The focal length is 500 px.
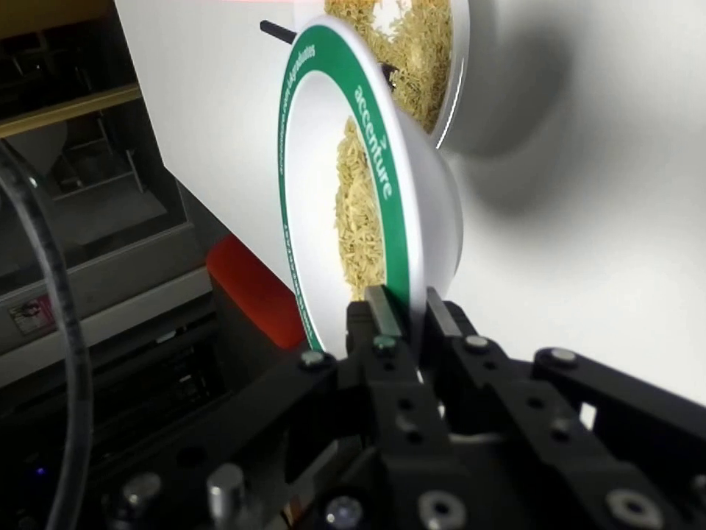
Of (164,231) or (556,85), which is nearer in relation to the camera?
(556,85)

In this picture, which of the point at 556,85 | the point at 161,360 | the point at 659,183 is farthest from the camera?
the point at 161,360

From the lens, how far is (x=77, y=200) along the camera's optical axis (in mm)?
5073

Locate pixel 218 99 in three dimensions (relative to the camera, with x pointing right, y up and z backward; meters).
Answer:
(-0.226, 0.277, -0.822)

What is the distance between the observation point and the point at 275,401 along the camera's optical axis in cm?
10.5

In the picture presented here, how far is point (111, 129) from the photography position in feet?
18.467

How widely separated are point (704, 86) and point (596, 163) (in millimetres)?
73

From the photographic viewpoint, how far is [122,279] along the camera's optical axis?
4657mm

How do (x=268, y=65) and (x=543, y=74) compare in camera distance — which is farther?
(x=268, y=65)

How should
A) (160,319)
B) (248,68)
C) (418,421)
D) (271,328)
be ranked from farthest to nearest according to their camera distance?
(160,319) > (271,328) > (248,68) > (418,421)

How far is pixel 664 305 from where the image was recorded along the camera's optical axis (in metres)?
0.347

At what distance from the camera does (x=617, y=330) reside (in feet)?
1.258

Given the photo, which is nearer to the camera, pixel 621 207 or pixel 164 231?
pixel 621 207

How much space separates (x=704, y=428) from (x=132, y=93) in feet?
15.042

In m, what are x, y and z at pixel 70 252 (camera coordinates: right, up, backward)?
(-2.664, 0.114, -4.512)

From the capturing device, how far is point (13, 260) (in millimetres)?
4410

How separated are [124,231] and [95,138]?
1.625m

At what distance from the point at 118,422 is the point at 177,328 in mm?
1296

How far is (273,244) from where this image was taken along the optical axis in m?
0.892

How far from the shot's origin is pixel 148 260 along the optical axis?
4.731 m

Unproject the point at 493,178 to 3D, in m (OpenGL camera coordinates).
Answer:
(0.111, 0.069, -0.415)

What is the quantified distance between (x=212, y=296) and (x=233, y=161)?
4.721 m

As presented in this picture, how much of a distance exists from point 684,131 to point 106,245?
5.008 metres
